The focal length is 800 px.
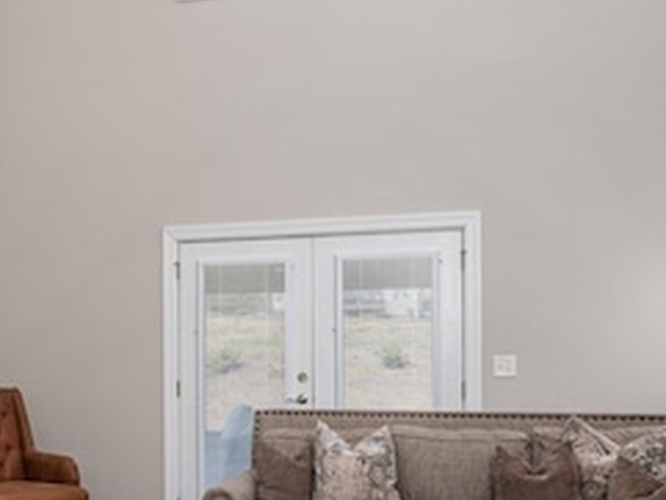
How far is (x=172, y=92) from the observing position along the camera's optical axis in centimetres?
538

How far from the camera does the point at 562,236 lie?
512 cm

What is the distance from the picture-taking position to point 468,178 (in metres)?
5.18

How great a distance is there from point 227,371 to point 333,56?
2101 mm

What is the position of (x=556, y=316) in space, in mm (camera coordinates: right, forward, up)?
(1269, 5065, -425)

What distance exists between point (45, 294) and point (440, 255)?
2.61 meters

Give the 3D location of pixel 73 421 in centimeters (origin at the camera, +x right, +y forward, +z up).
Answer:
(-178, 515, -117)

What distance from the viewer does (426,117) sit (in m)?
5.25

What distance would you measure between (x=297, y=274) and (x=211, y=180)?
835 mm

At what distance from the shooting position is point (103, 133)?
539 centimetres

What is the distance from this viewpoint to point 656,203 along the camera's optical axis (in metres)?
5.11

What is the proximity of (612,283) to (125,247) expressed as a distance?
9.77 feet

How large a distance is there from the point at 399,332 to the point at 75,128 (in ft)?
8.42

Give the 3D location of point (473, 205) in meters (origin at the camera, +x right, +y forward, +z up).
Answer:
(0.80, 5.16, 0.23)

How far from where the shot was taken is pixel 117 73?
5.44 meters

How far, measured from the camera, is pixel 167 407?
5094mm

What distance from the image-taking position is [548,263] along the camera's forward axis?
5.10m

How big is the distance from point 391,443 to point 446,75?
7.97ft
